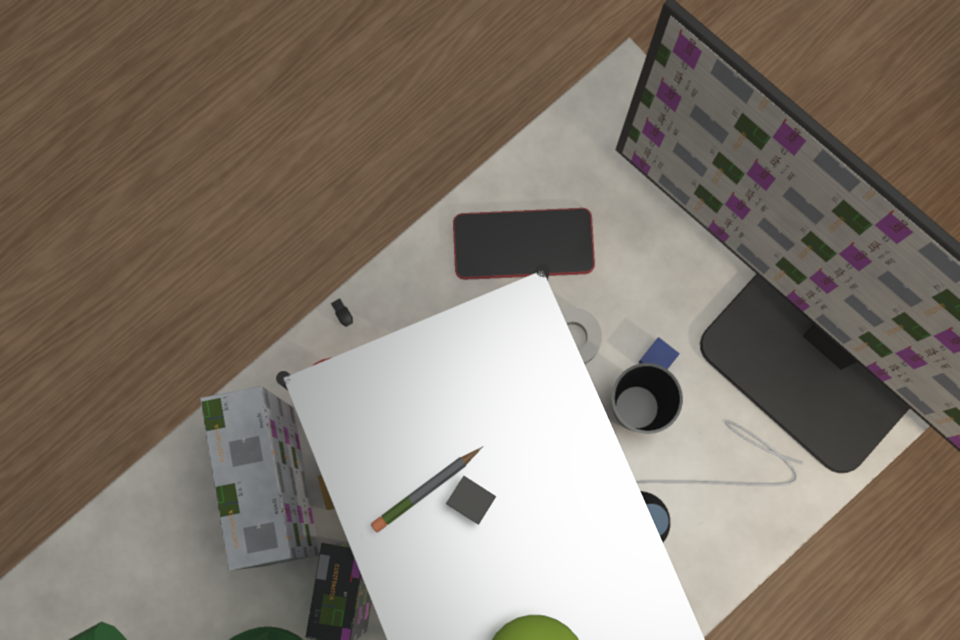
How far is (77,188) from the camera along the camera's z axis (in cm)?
229.1

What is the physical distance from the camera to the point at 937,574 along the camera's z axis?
2.17m

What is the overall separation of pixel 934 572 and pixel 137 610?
1.38 meters

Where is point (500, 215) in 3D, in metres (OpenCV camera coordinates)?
(0.023, -0.117, 1.449)

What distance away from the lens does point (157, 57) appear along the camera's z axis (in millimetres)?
2330

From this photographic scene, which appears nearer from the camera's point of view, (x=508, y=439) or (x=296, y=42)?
(x=508, y=439)

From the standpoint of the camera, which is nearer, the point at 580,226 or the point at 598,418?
the point at 598,418

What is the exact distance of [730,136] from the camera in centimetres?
109.5

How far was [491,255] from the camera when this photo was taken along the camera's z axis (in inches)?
56.74

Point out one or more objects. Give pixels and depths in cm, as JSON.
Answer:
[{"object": "pencil", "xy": [423, 491], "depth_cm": 86.4}, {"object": "phone", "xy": [523, 243], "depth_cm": 144.3}]

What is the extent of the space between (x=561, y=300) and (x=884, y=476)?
39.58 inches

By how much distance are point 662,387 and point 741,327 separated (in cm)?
12.4

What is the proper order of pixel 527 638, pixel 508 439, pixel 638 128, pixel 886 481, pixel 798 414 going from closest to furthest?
pixel 527 638 → pixel 508 439 → pixel 638 128 → pixel 798 414 → pixel 886 481

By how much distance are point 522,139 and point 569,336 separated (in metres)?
0.62

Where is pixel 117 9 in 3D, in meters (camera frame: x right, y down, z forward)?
(-0.654, -0.561, 2.345)

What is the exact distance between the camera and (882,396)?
1411 millimetres

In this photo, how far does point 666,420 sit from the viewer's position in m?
1.34

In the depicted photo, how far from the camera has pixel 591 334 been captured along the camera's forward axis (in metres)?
1.42
